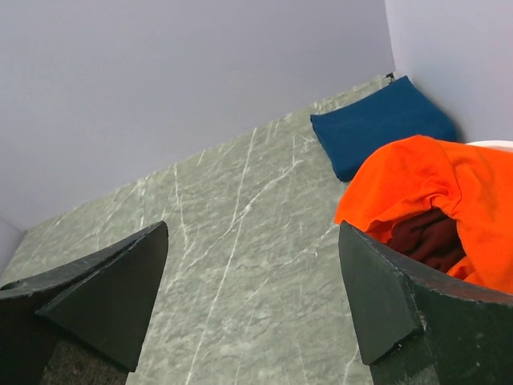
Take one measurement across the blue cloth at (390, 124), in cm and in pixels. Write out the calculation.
Real size ≈ 20.7 cm
Opposite edges: (326, 152), (435, 106)
Size in pixels = sqrt((435 - 326)^2 + (152 - 106)^2) = 118 px
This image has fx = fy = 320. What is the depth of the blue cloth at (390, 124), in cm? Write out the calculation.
Distance from the camera = focal length * real size / size in pixels = 320 * 20.7 / 118 = 56.1 cm
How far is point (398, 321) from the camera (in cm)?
8.2
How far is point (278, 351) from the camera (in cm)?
41.4
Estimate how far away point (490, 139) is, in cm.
44.9
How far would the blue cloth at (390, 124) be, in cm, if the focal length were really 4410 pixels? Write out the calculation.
Distance from the camera = focal length * real size / size in pixels = 4410 * 20.7 / 118 = 773.6 cm
